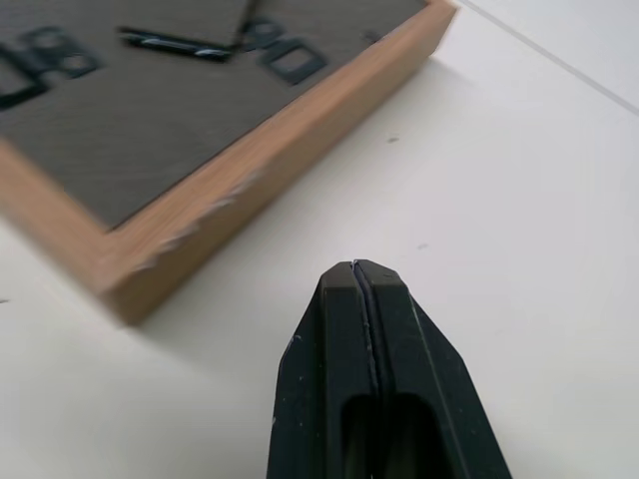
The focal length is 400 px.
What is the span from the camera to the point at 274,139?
117 mm

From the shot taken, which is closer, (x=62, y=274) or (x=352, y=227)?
(x=62, y=274)

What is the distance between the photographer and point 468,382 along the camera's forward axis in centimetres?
6.2

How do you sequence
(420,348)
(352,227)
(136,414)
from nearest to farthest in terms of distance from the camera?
(420,348)
(136,414)
(352,227)

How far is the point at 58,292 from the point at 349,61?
0.121 meters

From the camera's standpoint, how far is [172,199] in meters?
0.099

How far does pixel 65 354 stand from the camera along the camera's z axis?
96mm

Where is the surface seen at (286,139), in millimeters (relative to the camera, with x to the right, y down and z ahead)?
(-9, -30, 118)

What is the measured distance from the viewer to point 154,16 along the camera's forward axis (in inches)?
5.13

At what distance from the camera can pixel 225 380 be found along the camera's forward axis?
10.2 centimetres

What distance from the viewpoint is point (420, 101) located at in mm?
183

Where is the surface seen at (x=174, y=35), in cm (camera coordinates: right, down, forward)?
(-4.6, -6.7, 12.8)

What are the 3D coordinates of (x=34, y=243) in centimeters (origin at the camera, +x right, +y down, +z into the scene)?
(-7.4, 0.1, 10.3)

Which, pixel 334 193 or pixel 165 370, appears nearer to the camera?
pixel 165 370

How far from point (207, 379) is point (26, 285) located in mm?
53

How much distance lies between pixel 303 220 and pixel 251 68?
53mm

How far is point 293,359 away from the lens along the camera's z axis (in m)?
0.066

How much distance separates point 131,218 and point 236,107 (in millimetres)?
48

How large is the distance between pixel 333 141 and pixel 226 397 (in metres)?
0.099

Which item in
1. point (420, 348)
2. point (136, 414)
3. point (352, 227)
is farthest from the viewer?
point (352, 227)

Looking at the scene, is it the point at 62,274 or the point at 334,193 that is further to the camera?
the point at 334,193

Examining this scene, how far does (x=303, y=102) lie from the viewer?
128 millimetres
